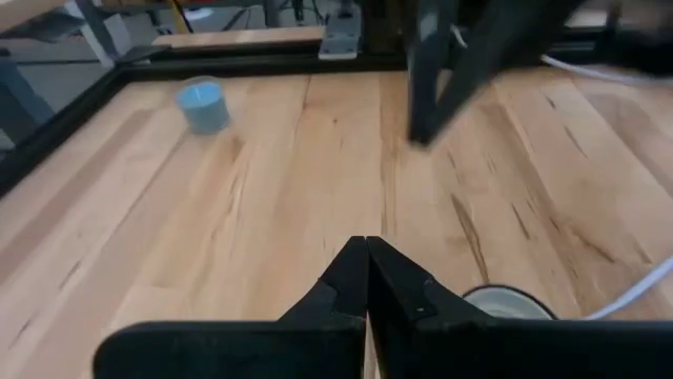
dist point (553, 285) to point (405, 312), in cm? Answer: 20.1cm
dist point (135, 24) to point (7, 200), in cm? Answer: 290.2cm
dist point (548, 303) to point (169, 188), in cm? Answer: 31.5cm
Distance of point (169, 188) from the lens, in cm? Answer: 31.7cm
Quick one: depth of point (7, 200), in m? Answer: 0.325m
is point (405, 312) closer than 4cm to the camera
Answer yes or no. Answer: No
